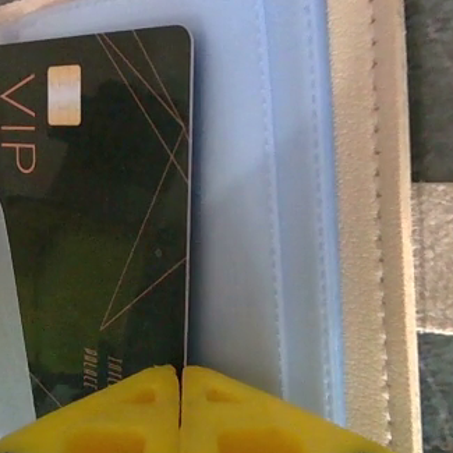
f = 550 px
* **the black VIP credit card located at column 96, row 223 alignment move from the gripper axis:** 0.6 inches to the left, 0.9 inches up.
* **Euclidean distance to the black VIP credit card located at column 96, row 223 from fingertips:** 1.3 inches.
